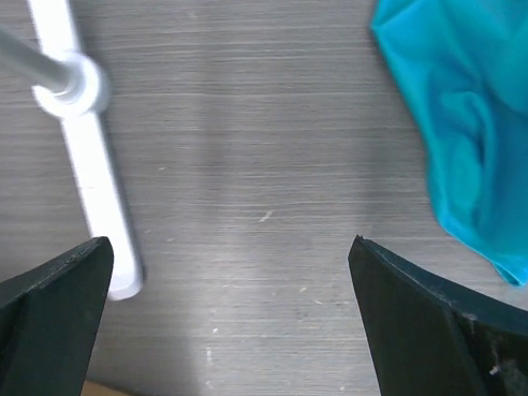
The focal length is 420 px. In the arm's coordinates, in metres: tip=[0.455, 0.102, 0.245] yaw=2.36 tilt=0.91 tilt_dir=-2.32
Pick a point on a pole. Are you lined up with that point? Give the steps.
Pole: at (88, 165)
Where the gripper would land if lowered straight down: (243, 226)
Gap right in the picture ≈ -0.132 m
Gap up in the picture ≈ 0.052 m
Picture right, in the arm's axes = (cos(yaw), sin(yaw)) = (cos(2.36), sin(2.36)) = (-0.710, 0.704)
Picture up, in the arm's axes = (-sin(yaw), cos(yaw)) = (-0.704, -0.710)
Move = gap right * picture right + gap up * picture up = -0.132 * (-0.710, 0.704) + 0.052 * (-0.704, -0.710) = (0.057, -0.130) m
Goal = tip + move = (0.455, 0.102) + (0.057, -0.130) = (0.512, -0.028) m
Distance to move = sqrt(0.057^2 + (-0.130)^2) = 0.142 m
Lined up (within 0.02 m)? 0.142 >= 0.02, so no
